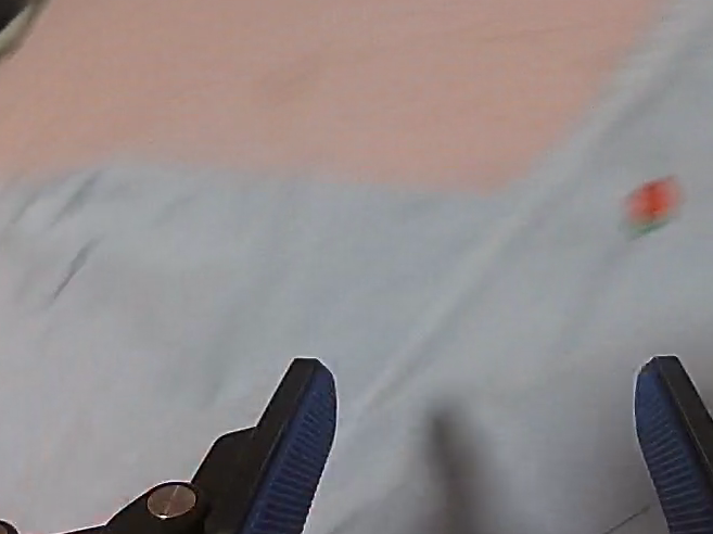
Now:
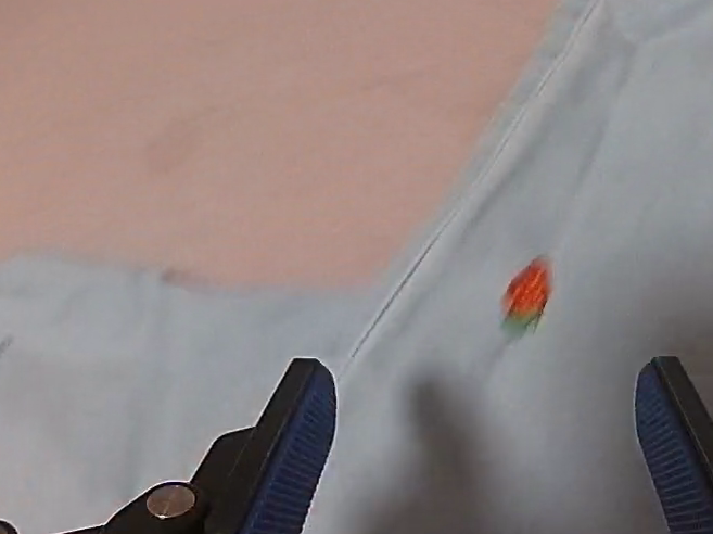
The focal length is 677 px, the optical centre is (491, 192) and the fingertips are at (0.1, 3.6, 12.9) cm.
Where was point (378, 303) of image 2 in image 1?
[506, 210]
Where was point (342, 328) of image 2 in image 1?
[473, 227]
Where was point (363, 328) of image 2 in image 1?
[492, 228]
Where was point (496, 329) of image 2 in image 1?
[616, 233]
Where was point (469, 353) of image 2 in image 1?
[593, 250]
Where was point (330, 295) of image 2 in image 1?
[462, 198]
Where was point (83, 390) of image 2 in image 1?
[177, 288]
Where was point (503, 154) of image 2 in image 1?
[624, 99]
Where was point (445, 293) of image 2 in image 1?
[570, 204]
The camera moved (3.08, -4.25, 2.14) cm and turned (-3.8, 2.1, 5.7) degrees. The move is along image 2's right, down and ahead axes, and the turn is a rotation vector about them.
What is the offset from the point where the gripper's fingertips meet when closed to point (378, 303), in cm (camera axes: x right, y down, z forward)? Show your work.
In image 1: (506, 210)
Lens distortion: small
Without the rotation = (506, 210) rotated by (3.8, -2.1, -5.7) degrees = (481, 165)
Disparity in y = 165 - 303 = -138 px
Pixels from centre = 165 - 192 = -27 px
Depth = (focal length * move down - pixels from centre * move ahead) / disparity = (677 * (-4.25) - (-27) * 2.14) / (-138) = (-2877.25 - (-57.78)) / (-138) = -2819.47 / (-138) = 20.4 cm
Right of the camera = (x - centre x) * depth / focal length = (378 - 491) * 20.4 / 677 = -3.4 cm
Down from the camera = (y - centre y) * depth / focal length = (303 - 192) * 20.4 / 677 = 3.3 cm
Offset = (right, down, depth) - fingertips = (-3.4, 3.3, 20.4) - (0.1, 3.6, 12.9) = (-3.5, -0.3, 7.5) cm
Between the fingers? no
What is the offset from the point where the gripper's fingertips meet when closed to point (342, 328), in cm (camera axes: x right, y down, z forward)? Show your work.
In image 1: (473, 227)
Lens distortion: small
Without the rotation = (473, 227) rotated by (3.8, -2.1, -5.7) degrees = (450, 185)
Disparity in y = 185 - 328 = -143 px
Pixels from centre = 185 - 192 = -7 px
Depth = (focal length * move down - pixels from centre * move ahead) / disparity = (677 * (-4.25) - (-7) * 2.14) / (-143) = (-2877.25 - (-14.98)) / (-143) = -2862.27 / (-143) = 20.0 cm
Right of the camera = (x - centre x) * depth / focal length = (342 - 491) * 20.0 / 677 = -4.4 cm
Down from the camera = (y - centre y) * depth / focal length = (328 - 192) * 20.0 / 677 = 4.0 cm
Offset = (right, down, depth) - fingertips = (-4.4, 4.0, 20.0) - (0.1, 3.6, 12.9) = (-4.5, 0.4, 7.1) cm
Between the fingers? no
